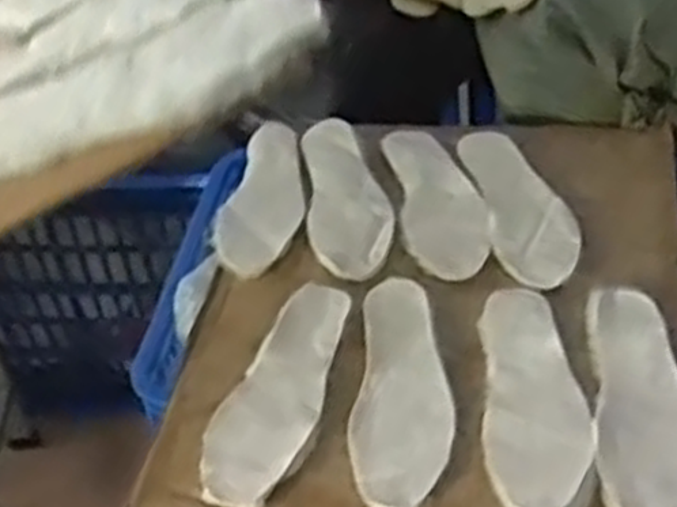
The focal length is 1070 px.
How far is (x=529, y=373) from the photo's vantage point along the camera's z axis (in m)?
0.987

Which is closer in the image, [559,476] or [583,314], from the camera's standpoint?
[559,476]

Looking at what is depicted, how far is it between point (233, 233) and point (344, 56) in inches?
17.44

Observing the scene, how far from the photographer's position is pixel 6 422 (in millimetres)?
1734

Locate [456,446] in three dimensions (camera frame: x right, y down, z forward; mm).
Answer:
(102, 167, 937)

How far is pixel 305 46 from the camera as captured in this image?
647mm

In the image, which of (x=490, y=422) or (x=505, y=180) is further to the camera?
(x=505, y=180)

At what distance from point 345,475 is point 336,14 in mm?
736

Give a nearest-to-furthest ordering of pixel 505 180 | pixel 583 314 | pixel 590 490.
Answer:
pixel 590 490, pixel 583 314, pixel 505 180

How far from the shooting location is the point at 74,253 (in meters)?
1.536

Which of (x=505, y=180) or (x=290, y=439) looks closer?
(x=290, y=439)

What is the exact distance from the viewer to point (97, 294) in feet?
5.198

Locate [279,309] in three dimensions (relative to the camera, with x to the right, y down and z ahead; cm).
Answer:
(-6.1, 5.7, 110.3)

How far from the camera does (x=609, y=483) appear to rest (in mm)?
883

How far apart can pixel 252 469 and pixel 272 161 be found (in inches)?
17.73

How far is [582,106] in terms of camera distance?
1319 mm

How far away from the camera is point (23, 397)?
1.715 metres

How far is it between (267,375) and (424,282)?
20.2cm

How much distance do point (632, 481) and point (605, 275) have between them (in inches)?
10.01

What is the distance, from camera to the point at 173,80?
25.93 inches

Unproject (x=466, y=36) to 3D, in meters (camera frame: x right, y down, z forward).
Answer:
(0.170, -0.288, 1.414)

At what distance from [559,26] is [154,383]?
2.078 feet

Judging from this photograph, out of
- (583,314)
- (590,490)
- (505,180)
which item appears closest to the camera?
(590,490)
